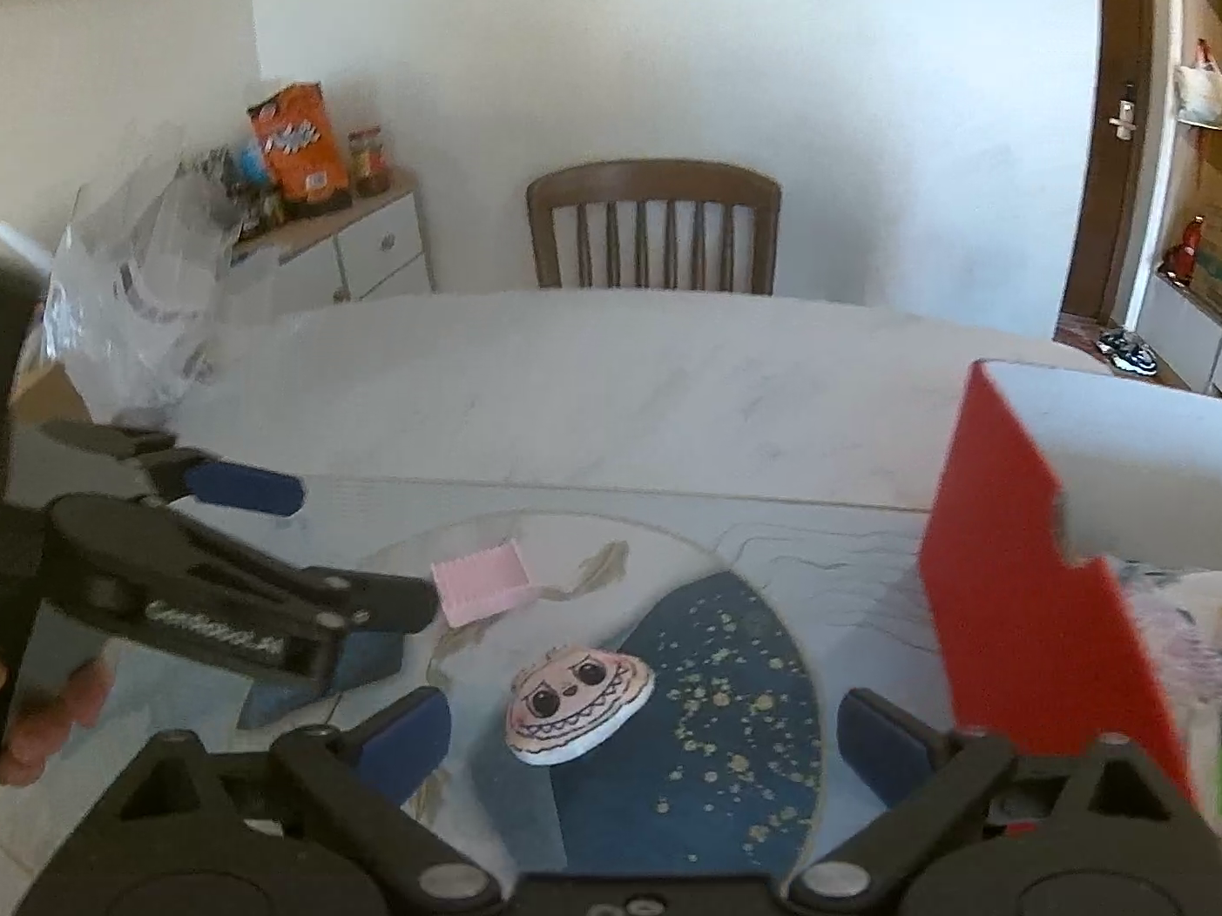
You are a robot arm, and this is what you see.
Prompt: Which of the image's two halves, left or right, should you print if you want the part of the red box at pixel (1036, 645) in the print?
Response: right

Prompt: Does the red box at pixel (1036, 645) appear somewhere other than right of the photo's centre?
Response: no

